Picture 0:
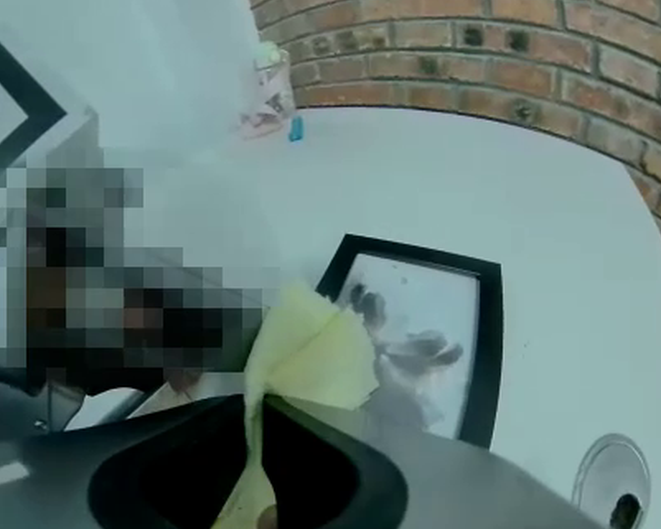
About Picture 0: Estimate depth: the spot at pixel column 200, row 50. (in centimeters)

Around 43.1 cm.

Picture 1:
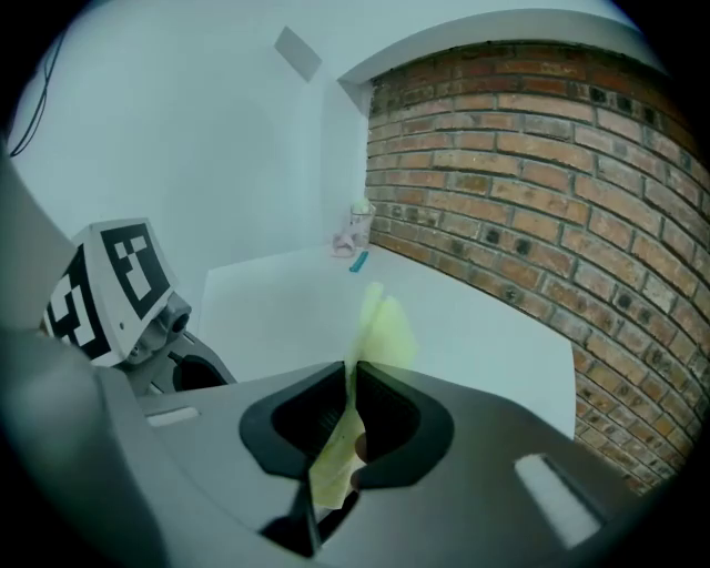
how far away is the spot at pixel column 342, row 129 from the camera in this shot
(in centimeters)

Approximately 49.7 cm.

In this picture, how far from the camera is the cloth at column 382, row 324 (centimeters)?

It's about 11.8 cm away.

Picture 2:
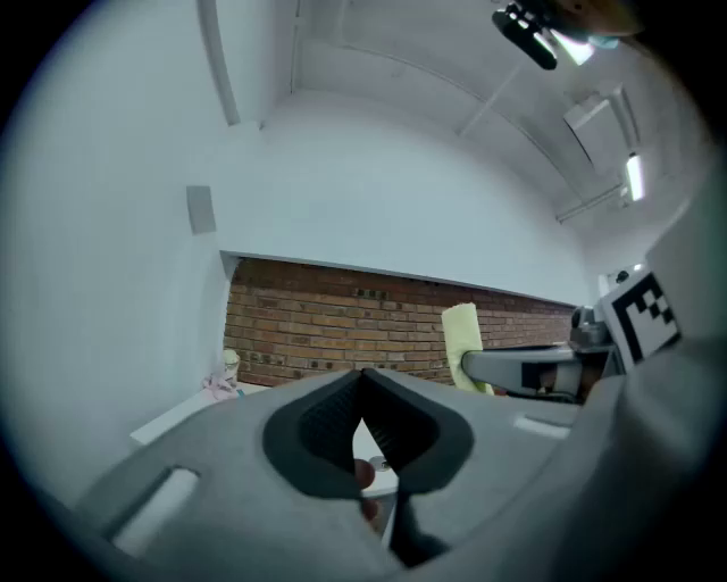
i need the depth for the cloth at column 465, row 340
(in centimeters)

About 16.2 cm.

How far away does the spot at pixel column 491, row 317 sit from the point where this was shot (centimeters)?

Its depth is about 119.4 cm.

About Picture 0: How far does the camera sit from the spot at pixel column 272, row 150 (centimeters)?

About 40.3 cm.

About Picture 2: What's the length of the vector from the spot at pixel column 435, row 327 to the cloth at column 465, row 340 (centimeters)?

roughly 97.8 cm

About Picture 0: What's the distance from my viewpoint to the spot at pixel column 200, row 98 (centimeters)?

That's 47.9 cm.

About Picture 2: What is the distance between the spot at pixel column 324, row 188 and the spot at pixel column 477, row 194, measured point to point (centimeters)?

~126.1 cm

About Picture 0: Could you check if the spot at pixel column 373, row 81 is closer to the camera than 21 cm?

No

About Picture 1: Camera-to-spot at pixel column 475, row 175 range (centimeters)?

Close to 32.8 cm.

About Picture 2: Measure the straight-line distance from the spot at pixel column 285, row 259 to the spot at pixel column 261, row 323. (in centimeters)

That's roughly 35.9 cm.

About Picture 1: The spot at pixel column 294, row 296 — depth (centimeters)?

Approximately 33.5 cm.

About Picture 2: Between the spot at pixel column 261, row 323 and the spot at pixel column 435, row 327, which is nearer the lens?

Looks like the spot at pixel column 261, row 323.

